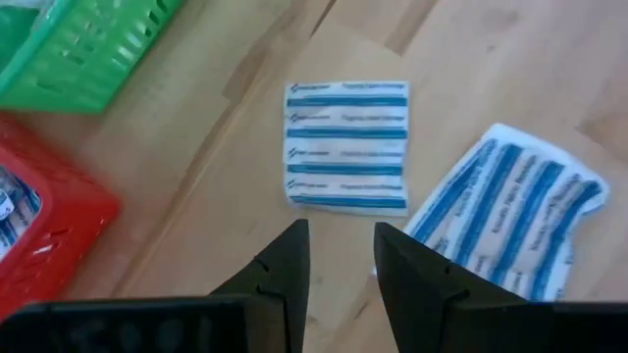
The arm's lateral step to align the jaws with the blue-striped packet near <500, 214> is 7.2 centimeters to the right.
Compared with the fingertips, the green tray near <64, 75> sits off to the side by 11.2 centimeters to the left.
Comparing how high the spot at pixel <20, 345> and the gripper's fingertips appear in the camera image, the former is lower.
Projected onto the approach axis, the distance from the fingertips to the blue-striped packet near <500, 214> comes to 3.2 centimeters.
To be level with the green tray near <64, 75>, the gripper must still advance 3.7 centimeters.
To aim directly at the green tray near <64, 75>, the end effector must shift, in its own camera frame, up.
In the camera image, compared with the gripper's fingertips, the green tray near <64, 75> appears higher.
